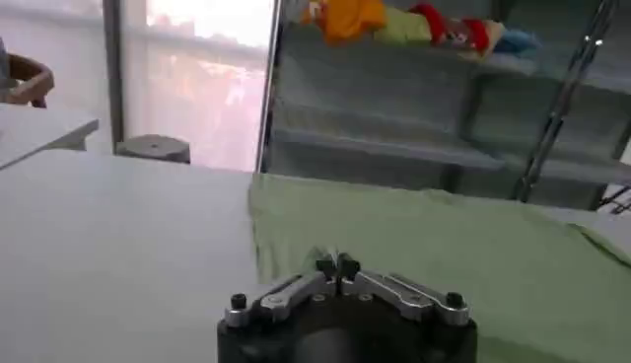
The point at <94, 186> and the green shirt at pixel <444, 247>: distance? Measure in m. 0.47
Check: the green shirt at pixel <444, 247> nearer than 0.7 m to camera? yes
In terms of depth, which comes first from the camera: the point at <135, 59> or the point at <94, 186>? point at <94, 186>
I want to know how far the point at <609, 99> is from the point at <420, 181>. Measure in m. 1.03
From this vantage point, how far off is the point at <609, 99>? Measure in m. 1.61
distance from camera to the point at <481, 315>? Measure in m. 0.33
